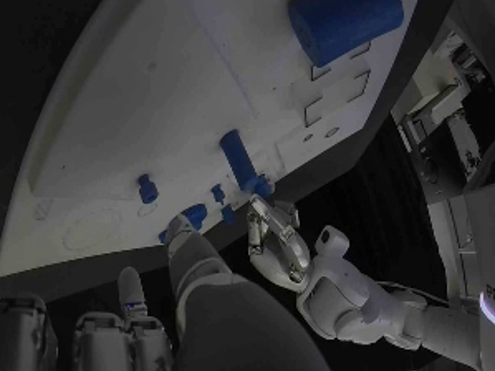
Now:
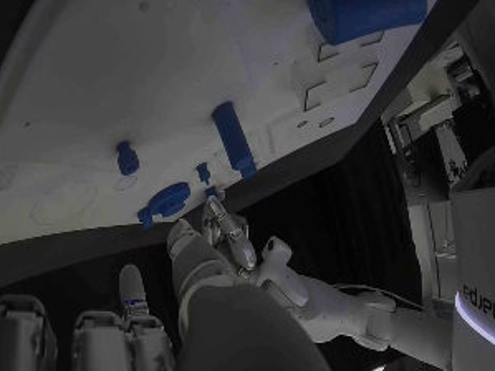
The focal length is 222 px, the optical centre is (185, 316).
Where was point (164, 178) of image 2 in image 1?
[181, 202]
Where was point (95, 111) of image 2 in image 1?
[118, 153]
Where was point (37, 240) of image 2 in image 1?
[68, 264]
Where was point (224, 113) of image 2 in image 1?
[230, 140]
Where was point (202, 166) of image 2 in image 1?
[216, 188]
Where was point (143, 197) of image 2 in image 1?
[163, 221]
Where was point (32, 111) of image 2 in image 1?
[67, 157]
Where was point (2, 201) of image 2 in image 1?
[39, 229]
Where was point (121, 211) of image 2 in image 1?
[144, 234]
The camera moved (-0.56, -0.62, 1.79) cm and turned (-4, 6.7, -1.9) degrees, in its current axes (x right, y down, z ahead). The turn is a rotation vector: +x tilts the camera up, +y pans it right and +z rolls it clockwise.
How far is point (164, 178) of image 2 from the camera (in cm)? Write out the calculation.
Same point in image 1: (181, 202)
Lens distortion: too large to triangulate
Estimated depth ≈ 23.5 cm
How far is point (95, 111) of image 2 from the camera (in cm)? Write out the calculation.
Same point in image 1: (118, 153)
Lens distortion: too large to triangulate
Estimated depth ≈ 8.5 cm
